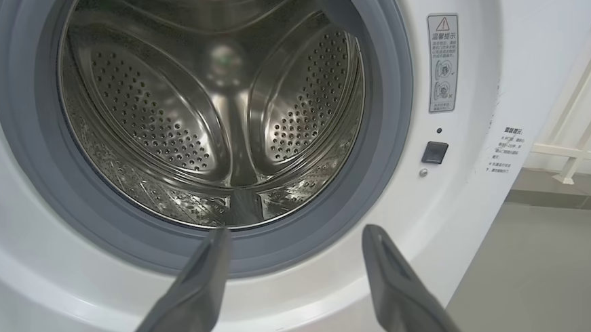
What distance separates the surface at x=513, y=167 from the surface at x=557, y=253? (Unit: cm) Tell me briefly.
=> Best guess: 124.6 centimetres.
which is nearer, the surface at x=552, y=47 or the surface at x=37, y=194
Tell me briefly.
=> The nearer one is the surface at x=552, y=47.
How far is the surface at x=385, y=101 to the surface at x=37, y=194? (Unit: cm) Tell me briefly.
=> About 32.2 centimetres apart.
Of the surface at x=557, y=253 and the surface at x=473, y=106, which has the smaller depth? Tell me briefly.
=> Going with the surface at x=473, y=106.
From the viewpoint of this shot, is the surface at x=513, y=167 under 46 centimetres away?
=> Yes
I'd like the distance from the camera to the surface at x=450, y=93. (Unit: cm) Tell me briefly.
=> It's 27.8 centimetres away.
What's the depth of the surface at x=385, y=101 in this frame? (Unit: cm) Tell me briefly.
=> Maybe 28.7 centimetres.
